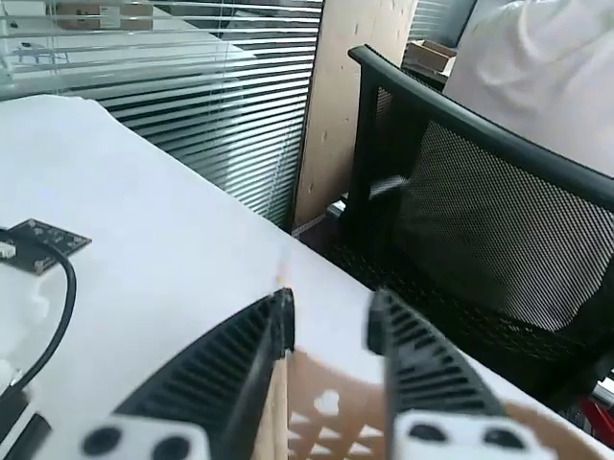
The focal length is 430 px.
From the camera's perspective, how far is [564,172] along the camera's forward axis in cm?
45.3

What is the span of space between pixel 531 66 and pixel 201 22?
0.538 metres

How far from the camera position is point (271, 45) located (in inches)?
36.84

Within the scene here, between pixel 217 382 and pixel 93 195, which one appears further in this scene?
pixel 93 195

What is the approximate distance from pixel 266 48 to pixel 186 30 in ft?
0.708

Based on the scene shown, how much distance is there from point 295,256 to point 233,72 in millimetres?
551

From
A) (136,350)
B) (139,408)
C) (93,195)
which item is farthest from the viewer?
(93,195)

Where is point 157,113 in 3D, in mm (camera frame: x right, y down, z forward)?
(-262, -198, 795)

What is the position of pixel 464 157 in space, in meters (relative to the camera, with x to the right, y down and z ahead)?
(0.212, -0.084, 0.568)

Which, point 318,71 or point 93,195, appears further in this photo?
point 318,71

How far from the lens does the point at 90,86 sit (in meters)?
0.677

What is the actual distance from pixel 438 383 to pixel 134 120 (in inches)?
30.57

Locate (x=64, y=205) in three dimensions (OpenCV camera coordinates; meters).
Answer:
(-0.247, -0.017, 0.457)

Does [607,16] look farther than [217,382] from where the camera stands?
Yes

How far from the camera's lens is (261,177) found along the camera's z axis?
112.4cm

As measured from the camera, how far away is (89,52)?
25.54 inches

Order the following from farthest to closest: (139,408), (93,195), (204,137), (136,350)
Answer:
1. (204,137)
2. (93,195)
3. (136,350)
4. (139,408)

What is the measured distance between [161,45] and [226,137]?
26.7 centimetres

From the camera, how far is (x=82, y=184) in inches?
19.33

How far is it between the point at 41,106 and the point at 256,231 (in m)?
0.362

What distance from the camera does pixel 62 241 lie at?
1.336ft

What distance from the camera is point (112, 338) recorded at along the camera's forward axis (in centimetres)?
35.4

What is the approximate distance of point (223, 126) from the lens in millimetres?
939
